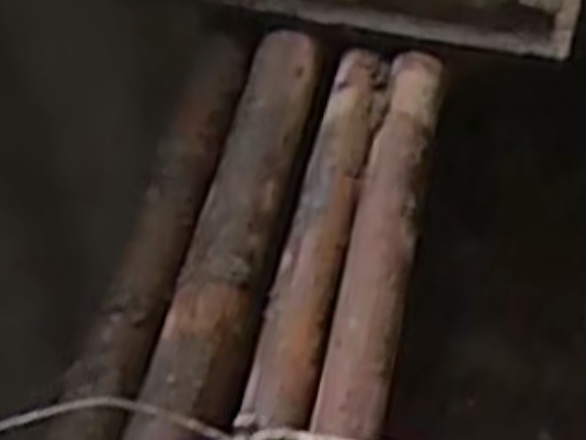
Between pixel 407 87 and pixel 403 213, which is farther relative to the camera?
pixel 407 87

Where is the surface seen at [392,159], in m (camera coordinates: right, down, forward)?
(0.083, -0.050, 1.029)

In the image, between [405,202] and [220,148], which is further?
[220,148]

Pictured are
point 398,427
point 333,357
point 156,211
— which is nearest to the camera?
point 333,357

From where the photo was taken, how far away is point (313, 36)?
110.3 cm

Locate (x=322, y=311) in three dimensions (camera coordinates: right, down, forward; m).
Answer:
(0.023, 0.069, 0.948)

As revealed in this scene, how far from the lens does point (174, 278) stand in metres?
1.004

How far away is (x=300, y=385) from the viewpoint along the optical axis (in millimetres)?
935

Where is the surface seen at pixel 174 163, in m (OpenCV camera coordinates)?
(-0.100, -0.048, 1.066)

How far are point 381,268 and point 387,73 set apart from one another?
0.223 m

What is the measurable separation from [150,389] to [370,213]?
0.707 ft

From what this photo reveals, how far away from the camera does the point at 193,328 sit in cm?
95.4

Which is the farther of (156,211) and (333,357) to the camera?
(156,211)

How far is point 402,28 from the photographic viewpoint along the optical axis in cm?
109.3

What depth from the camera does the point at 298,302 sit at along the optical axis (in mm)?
951

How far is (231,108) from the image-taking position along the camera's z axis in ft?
3.659

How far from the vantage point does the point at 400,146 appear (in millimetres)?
1041

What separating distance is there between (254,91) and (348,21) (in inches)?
4.14

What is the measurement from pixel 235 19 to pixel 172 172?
0.172 metres

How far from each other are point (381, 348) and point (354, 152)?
199 mm

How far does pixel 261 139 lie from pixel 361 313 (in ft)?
0.691

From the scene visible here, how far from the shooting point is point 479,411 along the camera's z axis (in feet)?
8.249

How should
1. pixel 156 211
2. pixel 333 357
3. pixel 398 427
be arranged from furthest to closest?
pixel 398 427
pixel 156 211
pixel 333 357
